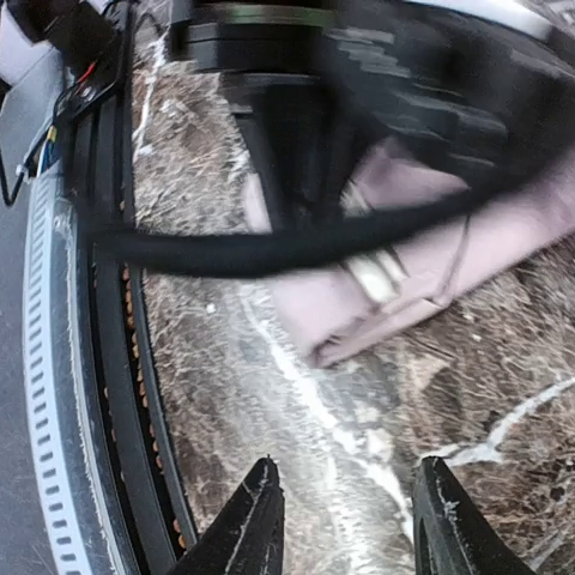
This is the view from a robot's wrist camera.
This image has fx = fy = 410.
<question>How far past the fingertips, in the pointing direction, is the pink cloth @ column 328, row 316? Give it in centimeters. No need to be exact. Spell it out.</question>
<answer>Eight centimetres</answer>
